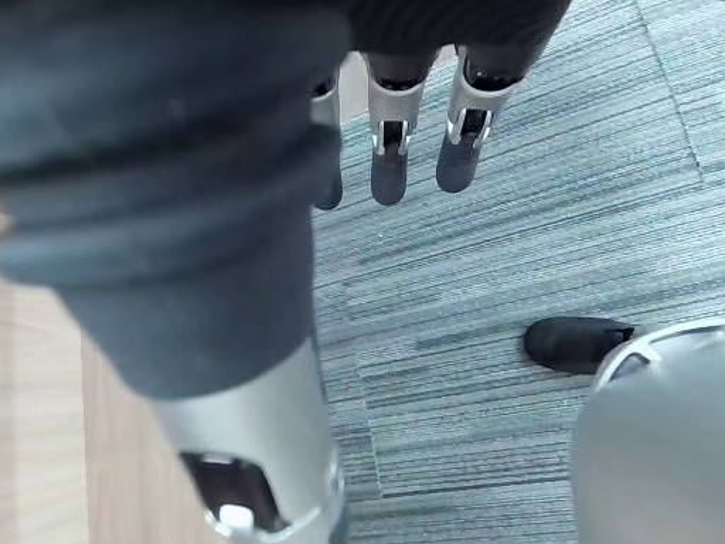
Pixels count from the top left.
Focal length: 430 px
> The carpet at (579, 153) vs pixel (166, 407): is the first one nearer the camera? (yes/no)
No
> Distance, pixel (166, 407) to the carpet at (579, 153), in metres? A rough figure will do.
About 0.64 metres
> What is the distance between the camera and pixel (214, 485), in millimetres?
About 60 millimetres
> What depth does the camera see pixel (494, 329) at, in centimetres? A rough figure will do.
About 58 centimetres
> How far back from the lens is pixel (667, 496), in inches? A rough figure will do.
About 7 inches
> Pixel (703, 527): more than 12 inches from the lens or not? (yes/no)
No
